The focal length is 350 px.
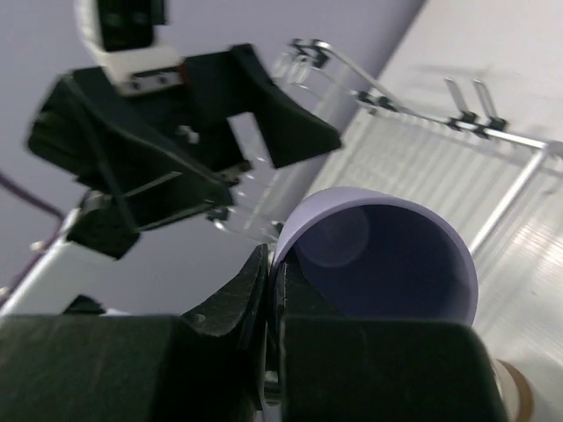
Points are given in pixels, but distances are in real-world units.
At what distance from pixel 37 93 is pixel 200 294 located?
53.6 cm

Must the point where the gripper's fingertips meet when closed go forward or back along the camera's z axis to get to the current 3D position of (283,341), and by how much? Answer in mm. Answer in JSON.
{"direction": "back", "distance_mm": 117}

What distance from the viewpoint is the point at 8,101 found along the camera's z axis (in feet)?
1.885

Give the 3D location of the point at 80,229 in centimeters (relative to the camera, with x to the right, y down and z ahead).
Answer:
(-20.0, 1.9, 32.9)

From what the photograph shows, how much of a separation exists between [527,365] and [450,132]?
34.1 cm

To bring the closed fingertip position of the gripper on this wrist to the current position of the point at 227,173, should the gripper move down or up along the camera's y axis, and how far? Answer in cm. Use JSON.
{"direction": "up", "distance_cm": 4.6}

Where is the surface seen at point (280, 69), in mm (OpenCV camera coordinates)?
(-14, -224, 553)

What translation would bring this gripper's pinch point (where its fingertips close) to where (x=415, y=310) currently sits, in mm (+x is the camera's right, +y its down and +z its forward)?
(62, 27, 4)

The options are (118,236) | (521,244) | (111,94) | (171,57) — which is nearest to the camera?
(111,94)

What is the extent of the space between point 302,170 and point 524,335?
512mm

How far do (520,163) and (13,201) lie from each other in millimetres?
830

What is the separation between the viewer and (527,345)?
0.362 metres

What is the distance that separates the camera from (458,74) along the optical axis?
1.892 feet

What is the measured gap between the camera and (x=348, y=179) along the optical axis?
70.7 cm

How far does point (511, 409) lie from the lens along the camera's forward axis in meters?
0.310

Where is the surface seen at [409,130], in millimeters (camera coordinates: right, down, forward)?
(217, -140, 619)

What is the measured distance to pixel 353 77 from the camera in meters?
0.786

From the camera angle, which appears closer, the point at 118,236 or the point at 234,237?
the point at 118,236

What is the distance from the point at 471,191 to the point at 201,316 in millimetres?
492

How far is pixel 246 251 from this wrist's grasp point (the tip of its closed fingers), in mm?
727

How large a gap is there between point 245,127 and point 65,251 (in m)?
0.466

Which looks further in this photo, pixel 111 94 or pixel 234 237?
pixel 234 237

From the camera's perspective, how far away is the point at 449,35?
62.7 cm

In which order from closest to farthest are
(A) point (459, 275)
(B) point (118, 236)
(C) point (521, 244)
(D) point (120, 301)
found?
(A) point (459, 275) → (B) point (118, 236) → (C) point (521, 244) → (D) point (120, 301)

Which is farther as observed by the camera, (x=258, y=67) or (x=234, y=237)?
(x=234, y=237)

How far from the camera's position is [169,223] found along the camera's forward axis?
0.673ft

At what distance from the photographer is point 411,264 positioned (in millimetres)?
166
